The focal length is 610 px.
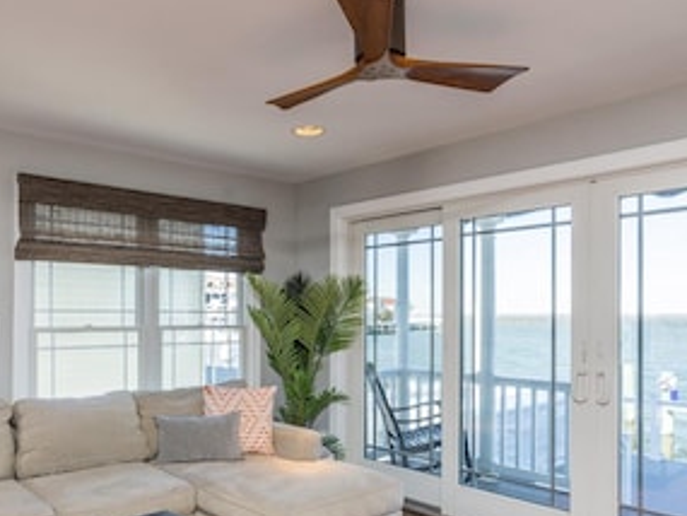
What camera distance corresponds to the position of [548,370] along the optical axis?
3.72 m

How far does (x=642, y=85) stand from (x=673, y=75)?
0.14m

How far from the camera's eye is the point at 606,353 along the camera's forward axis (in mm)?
3440

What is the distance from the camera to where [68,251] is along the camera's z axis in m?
3.68

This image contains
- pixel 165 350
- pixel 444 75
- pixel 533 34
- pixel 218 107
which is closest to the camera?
pixel 444 75

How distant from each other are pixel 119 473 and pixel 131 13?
7.39ft

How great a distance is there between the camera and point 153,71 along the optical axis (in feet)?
9.09

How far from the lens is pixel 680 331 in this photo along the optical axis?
3277mm

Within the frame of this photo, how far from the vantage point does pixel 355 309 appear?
442cm

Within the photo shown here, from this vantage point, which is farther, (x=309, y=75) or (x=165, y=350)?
(x=165, y=350)

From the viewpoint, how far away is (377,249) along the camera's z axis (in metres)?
4.71

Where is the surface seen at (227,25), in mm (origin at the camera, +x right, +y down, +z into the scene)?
(-457, -874, 2380)

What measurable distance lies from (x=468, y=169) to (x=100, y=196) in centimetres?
234

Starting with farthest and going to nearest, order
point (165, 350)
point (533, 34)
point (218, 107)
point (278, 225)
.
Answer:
1. point (278, 225)
2. point (165, 350)
3. point (218, 107)
4. point (533, 34)

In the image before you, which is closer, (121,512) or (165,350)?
(121,512)

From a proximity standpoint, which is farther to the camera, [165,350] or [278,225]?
[278,225]

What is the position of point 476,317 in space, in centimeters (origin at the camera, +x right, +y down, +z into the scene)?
(81, 39, 403)

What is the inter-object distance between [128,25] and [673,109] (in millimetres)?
2551

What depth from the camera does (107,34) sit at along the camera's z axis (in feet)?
7.89

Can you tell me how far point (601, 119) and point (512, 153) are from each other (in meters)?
0.50

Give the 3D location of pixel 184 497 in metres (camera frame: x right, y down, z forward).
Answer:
(-0.82, 1.23, 2.95)

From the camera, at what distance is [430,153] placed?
4.26 m

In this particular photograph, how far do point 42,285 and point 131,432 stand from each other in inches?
42.7
